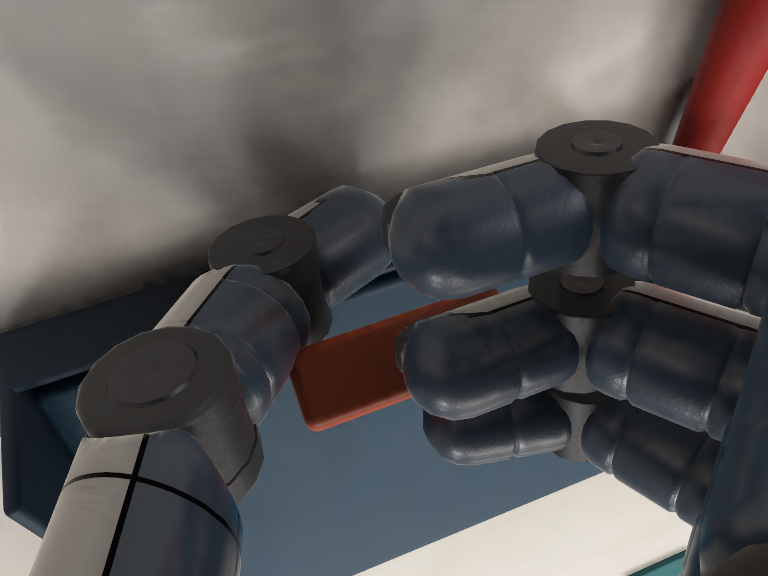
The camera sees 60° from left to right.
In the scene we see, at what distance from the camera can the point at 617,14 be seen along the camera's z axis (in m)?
0.131

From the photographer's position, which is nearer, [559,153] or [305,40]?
[559,153]

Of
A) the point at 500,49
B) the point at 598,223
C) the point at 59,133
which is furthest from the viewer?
the point at 500,49

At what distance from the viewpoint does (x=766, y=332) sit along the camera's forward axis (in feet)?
0.210

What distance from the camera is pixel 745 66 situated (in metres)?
0.136

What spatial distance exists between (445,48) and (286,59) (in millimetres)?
30

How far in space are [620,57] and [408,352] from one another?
85mm

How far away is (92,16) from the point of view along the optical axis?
0.313 feet

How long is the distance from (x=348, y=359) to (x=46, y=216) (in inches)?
2.36

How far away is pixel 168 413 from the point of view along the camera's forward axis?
0.281ft

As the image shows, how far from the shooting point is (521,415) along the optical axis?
11.6cm

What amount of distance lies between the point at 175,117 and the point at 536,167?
0.206ft

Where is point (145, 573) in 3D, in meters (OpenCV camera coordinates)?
(-0.025, 0.030, 0.069)

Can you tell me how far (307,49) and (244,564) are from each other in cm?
13.8

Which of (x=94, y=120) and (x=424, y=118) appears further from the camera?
(x=424, y=118)

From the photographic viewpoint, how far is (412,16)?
0.377ft

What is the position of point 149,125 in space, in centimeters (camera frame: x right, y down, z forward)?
(-4.0, -2.7, 11.2)

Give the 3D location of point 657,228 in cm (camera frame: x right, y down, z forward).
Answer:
(3.3, -0.7, 8.0)

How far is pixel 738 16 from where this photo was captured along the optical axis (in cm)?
12.9

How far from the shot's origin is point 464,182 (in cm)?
8.5

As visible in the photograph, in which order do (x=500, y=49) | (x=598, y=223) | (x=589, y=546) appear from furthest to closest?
(x=589, y=546)
(x=500, y=49)
(x=598, y=223)

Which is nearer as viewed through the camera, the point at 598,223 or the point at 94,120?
the point at 598,223

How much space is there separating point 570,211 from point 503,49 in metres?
0.057
